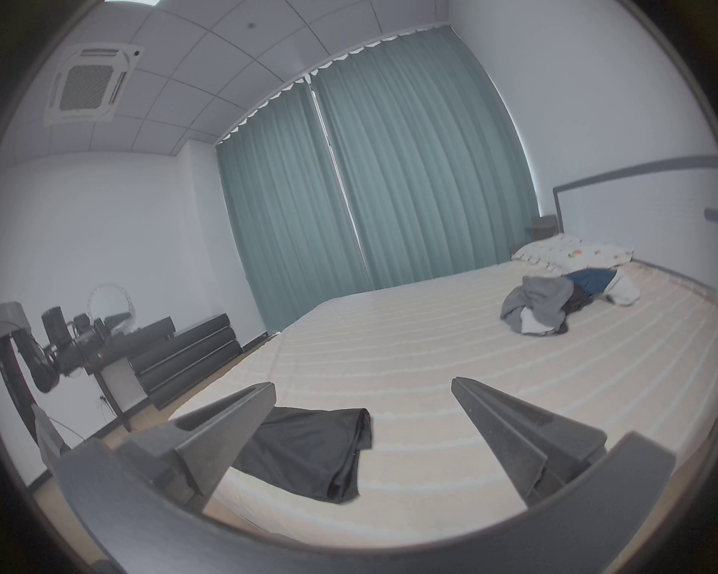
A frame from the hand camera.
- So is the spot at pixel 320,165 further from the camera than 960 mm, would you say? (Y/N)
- Y
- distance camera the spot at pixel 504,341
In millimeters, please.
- Depth: 462 mm.
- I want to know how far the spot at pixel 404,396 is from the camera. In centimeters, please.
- That's 41.1 cm.
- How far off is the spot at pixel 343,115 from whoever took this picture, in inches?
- 58.9 in or so.
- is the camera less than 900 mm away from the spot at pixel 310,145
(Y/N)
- N
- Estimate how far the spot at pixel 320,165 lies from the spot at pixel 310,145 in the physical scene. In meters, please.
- That's roughly 0.270 m.
